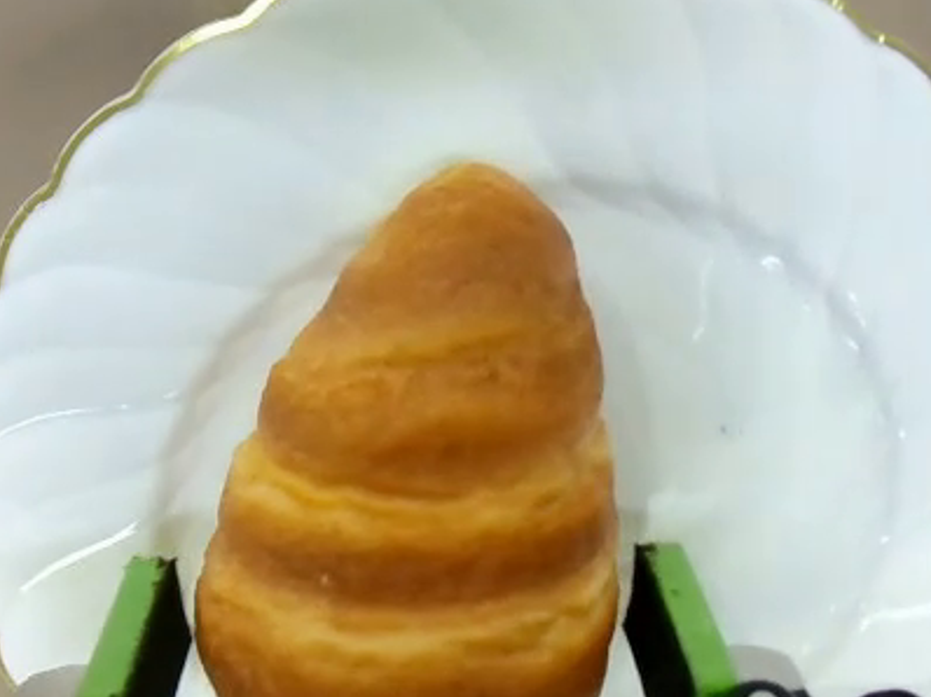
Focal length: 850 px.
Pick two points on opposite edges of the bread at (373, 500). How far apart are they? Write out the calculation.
True size: about 6.1 cm
Endpoints: (232, 463), (616, 565)
Size in the image = sqrt((616 - 232)^2 + (565 - 463)^2) = 397 px
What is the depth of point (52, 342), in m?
0.135
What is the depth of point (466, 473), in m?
0.112
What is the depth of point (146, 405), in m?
0.140
